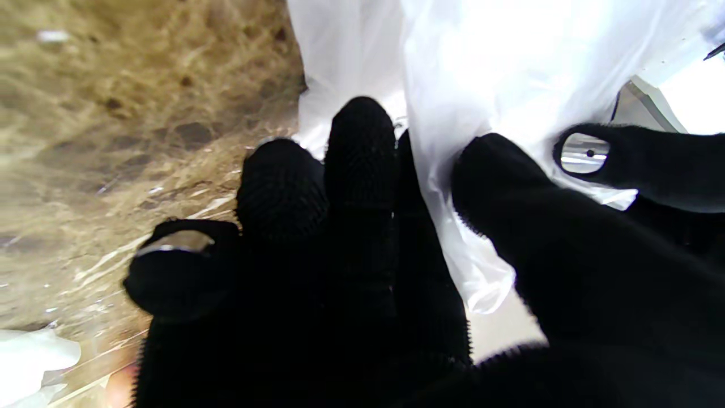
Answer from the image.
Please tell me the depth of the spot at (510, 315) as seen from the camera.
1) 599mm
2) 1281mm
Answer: 1
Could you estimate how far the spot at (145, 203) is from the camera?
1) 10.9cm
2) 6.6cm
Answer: 1
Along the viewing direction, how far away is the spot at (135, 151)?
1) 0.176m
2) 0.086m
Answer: 2
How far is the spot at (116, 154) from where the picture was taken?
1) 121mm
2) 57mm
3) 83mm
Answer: 3
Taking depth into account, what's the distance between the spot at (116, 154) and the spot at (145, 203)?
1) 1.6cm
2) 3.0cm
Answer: 2
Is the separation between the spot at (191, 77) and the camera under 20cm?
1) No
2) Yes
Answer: 2
